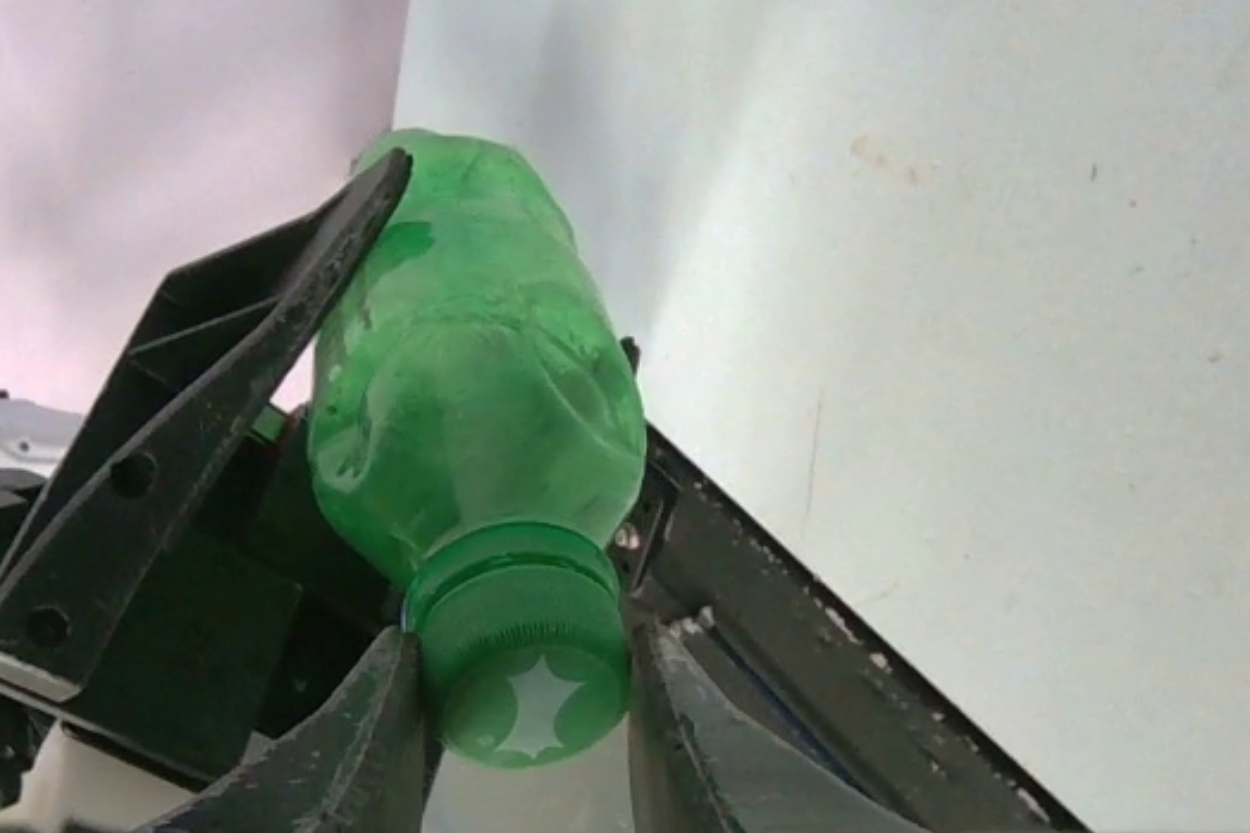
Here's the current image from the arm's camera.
Is the green bottle at (471, 406) less than 0.029 metres in width?
Answer: Nope.
Down or up in the picture: which way must the green cap at (537, 700) go to end up at the green bottle at (471, 406)?
Answer: up
